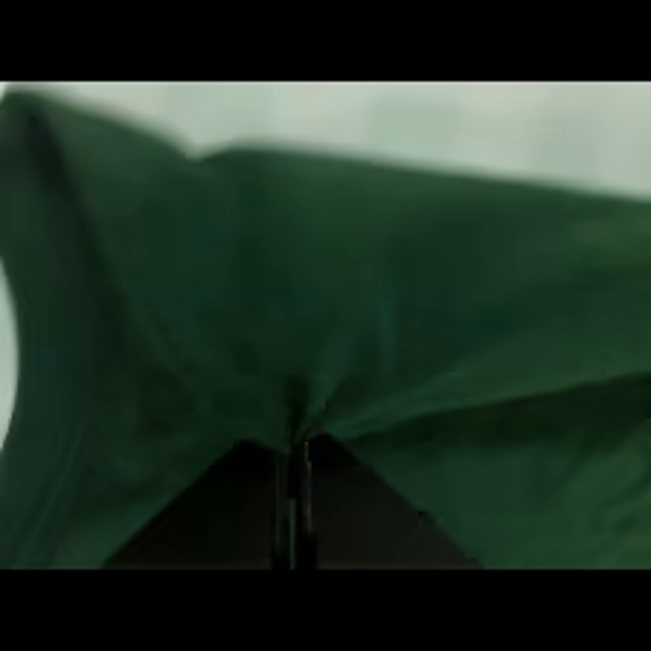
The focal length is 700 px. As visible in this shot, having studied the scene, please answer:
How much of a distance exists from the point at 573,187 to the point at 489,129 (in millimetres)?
49

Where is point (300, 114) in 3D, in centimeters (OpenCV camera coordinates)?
(-0.1, -7.8, 24.5)

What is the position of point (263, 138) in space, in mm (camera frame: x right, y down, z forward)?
(-14, -68, 240)

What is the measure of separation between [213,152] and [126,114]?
0.100ft

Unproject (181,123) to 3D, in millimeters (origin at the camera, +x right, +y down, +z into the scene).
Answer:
(-40, -70, 228)

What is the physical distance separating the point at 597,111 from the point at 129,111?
0.193 m

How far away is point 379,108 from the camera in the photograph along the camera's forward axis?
0.256 m

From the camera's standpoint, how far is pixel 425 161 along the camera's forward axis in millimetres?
266

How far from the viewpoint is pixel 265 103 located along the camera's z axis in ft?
0.781

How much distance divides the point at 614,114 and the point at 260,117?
0.159 m

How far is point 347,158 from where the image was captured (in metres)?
0.253

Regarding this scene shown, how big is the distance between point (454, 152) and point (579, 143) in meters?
0.062

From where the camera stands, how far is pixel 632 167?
0.309 meters

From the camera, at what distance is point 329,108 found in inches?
9.79

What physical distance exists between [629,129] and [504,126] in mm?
65

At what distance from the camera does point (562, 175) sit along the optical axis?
29.5 centimetres

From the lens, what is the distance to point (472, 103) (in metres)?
0.269

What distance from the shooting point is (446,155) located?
27.0cm
